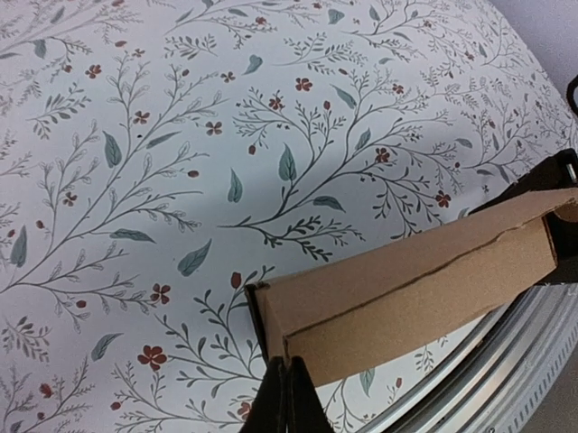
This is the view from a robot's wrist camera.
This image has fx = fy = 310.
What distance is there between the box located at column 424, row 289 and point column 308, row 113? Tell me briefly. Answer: roughly 18.3 centimetres
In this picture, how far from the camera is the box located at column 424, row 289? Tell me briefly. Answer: About 12.7 centimetres.
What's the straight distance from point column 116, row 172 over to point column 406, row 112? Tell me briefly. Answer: Looks like 27.1 centimetres.
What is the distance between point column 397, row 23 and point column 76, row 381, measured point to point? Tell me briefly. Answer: Just about 49.7 centimetres.
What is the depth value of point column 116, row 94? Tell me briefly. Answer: Maybe 22.6 centimetres.
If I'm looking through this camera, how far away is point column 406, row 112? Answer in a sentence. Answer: That's 28.4 centimetres.
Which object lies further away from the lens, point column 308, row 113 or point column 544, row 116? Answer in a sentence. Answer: It's point column 544, row 116.
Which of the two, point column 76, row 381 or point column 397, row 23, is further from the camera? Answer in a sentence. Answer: Point column 397, row 23, it's more distant.
